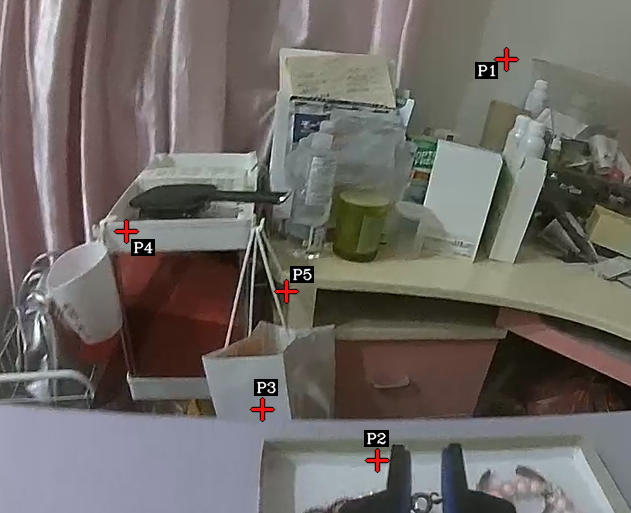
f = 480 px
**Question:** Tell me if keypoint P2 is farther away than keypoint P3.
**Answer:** no

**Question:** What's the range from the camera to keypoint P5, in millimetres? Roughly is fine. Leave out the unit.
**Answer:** 694

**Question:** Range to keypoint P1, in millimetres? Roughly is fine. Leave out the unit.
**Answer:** 976

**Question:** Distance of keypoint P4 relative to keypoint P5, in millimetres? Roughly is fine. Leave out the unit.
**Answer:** 245

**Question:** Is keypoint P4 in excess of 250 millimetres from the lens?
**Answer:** yes

